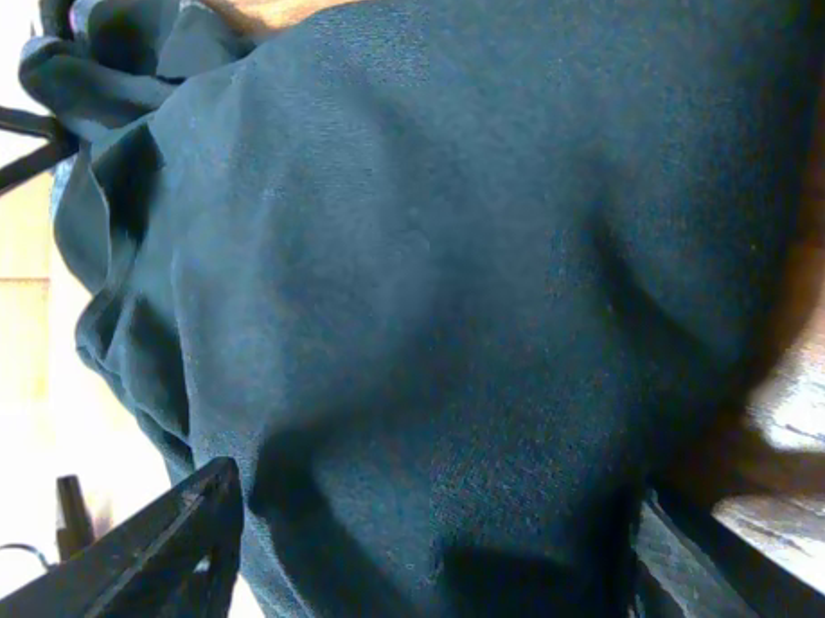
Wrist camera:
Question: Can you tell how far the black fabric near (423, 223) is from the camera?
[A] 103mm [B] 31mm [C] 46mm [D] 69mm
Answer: A

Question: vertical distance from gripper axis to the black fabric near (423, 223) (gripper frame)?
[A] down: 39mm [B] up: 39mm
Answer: B

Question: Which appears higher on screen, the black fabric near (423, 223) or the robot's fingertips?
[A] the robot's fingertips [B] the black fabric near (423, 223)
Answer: B

